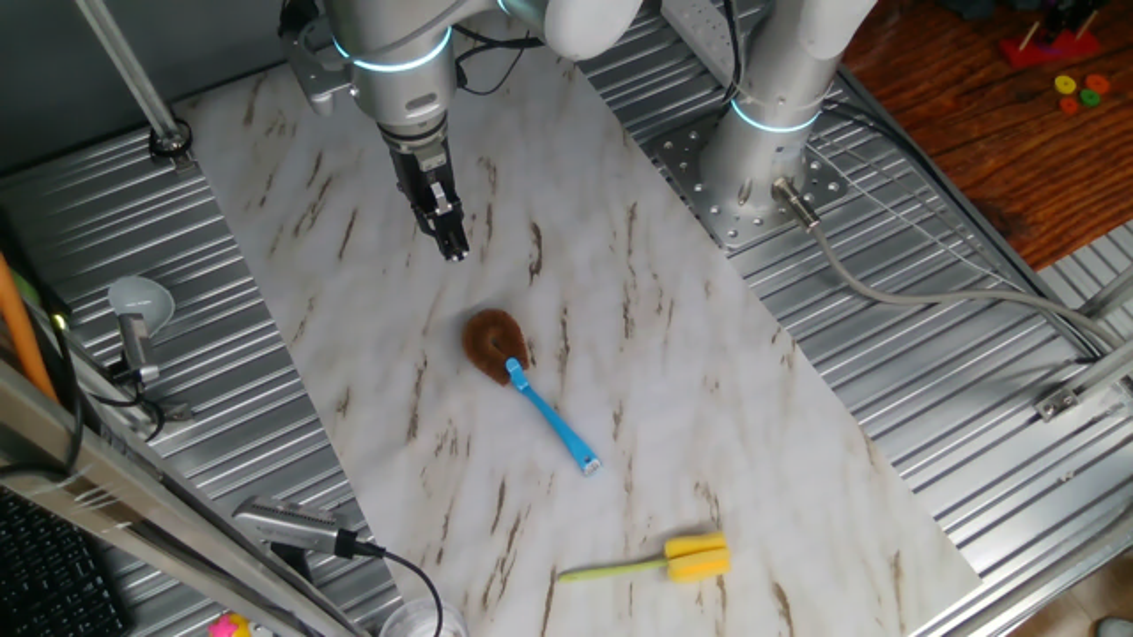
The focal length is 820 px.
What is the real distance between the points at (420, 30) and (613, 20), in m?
0.156
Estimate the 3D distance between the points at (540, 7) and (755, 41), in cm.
47.2
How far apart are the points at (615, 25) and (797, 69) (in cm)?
41.9
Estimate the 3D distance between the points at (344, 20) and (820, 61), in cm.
58.8
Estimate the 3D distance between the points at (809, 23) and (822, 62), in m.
0.080
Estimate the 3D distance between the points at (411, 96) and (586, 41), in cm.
17.0
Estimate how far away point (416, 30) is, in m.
0.656
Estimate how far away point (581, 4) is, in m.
0.608
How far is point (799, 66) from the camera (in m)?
0.981
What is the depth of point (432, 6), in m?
0.651
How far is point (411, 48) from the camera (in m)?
0.668
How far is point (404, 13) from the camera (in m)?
0.635
